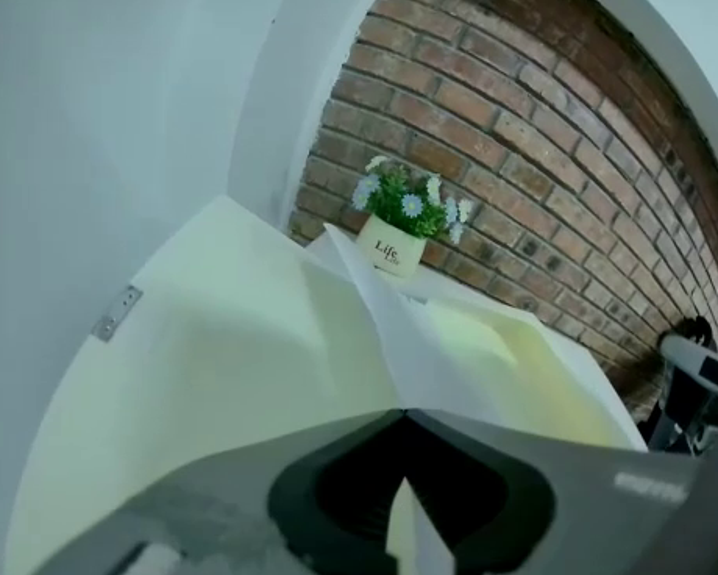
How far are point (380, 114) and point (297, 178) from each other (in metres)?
0.205

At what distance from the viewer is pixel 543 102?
0.289m

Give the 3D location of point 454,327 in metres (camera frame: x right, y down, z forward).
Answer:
(0.144, 0.061, 0.333)

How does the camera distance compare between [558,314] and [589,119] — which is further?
[558,314]

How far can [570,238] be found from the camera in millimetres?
391

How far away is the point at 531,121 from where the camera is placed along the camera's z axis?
1.028 feet

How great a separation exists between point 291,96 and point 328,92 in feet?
0.349

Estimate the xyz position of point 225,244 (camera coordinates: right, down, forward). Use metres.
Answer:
(-0.108, -0.034, 0.182)

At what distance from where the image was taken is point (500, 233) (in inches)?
16.89

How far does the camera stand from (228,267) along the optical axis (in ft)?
0.557

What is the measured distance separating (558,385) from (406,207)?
34.2cm

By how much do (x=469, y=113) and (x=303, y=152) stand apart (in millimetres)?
320

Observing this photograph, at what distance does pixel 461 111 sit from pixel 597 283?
1.724 feet

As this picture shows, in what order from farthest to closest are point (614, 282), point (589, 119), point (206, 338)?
1. point (614, 282)
2. point (589, 119)
3. point (206, 338)

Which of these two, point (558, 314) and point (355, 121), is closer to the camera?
point (355, 121)

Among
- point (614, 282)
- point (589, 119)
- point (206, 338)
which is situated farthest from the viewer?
point (614, 282)

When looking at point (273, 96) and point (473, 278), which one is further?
point (473, 278)

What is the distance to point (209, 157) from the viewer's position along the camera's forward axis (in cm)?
28.0

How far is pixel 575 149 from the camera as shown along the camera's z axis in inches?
12.15

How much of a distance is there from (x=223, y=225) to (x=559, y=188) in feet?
1.843

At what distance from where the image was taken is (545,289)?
1.509ft

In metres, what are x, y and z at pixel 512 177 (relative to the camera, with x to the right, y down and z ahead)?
(0.290, -0.218, 0.373)

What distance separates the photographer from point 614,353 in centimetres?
48.9
